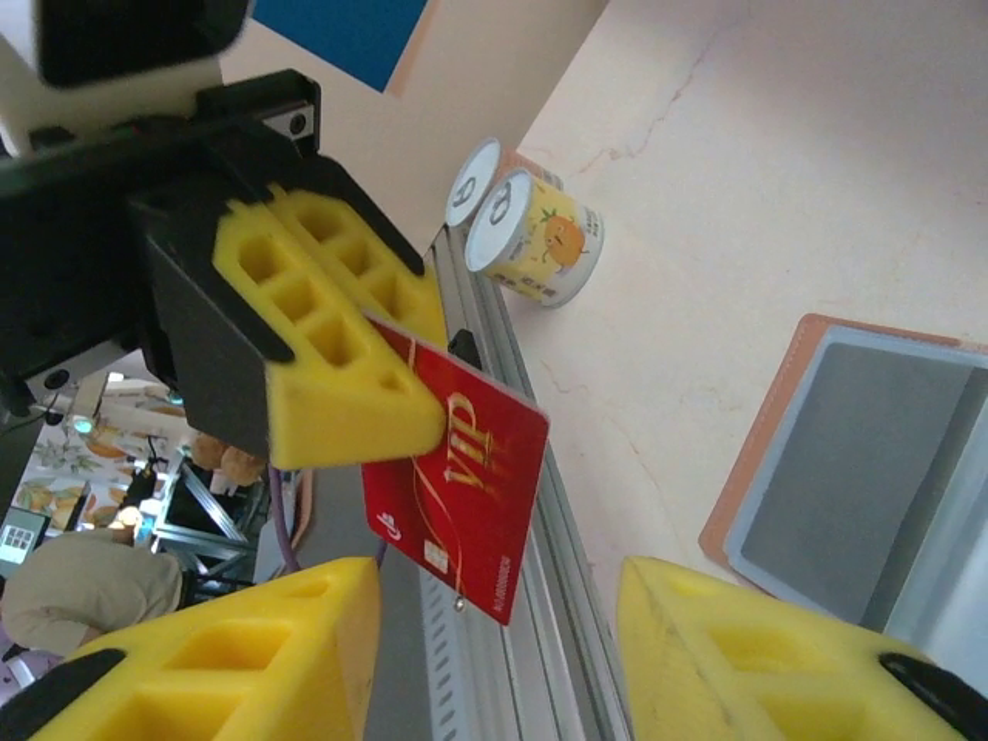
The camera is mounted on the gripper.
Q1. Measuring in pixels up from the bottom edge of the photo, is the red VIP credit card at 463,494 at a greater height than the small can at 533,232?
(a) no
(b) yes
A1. a

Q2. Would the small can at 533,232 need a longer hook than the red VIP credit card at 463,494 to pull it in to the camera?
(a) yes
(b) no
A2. a

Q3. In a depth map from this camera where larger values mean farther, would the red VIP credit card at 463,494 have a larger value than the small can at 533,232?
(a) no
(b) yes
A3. a

